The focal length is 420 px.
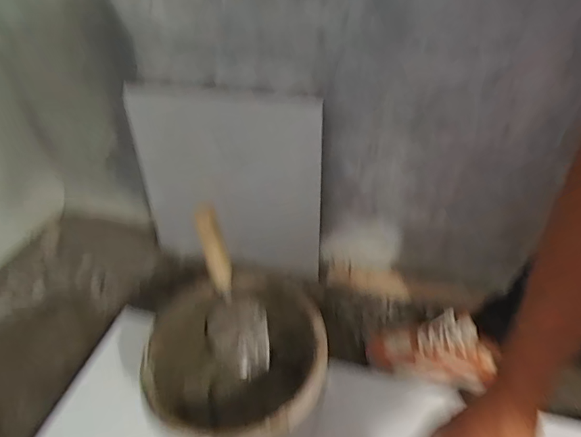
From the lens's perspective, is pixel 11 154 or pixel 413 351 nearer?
pixel 413 351

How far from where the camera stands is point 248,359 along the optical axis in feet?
2.174

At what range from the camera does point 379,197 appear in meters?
0.799

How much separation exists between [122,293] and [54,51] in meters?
0.516

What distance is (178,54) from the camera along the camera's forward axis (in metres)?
0.809

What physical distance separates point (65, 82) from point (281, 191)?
50.9cm

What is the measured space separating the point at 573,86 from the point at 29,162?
1163mm

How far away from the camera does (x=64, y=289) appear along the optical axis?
35.23 inches

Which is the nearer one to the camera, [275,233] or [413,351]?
[413,351]

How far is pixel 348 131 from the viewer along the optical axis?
73.6 cm

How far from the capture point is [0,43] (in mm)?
767

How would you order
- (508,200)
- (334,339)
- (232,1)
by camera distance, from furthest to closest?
(334,339) → (508,200) → (232,1)

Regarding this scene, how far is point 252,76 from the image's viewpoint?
0.745 meters

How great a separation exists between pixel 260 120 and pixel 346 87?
0.158m

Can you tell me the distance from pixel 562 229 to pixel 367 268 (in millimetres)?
552

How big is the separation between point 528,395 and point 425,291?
53.9cm

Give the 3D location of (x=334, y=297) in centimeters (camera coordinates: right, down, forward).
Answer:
(9.3, 16.5, 87.6)

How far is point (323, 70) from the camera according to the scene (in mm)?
700

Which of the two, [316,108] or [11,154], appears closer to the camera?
[316,108]

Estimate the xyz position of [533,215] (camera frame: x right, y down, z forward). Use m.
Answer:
(0.448, -0.005, 0.771)

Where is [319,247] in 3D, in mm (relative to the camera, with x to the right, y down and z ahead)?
(59, 60, 862)

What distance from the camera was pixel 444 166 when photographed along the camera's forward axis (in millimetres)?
735

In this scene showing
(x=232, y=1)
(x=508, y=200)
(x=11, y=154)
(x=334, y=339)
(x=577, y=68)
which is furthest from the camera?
(x=11, y=154)
